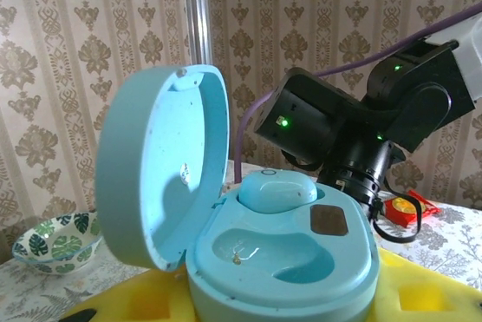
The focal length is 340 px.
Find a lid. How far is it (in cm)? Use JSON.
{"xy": [165, 135], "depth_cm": 7.5}
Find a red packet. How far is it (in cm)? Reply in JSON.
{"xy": [400, 209], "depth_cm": 63.3}
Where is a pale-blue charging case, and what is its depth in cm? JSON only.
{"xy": [278, 252], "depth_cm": 7.0}
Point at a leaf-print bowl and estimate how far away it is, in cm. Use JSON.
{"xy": [61, 246], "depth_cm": 54.2}
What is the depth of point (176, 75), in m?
0.063
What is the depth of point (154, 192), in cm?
7.1
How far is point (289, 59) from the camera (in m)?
0.794
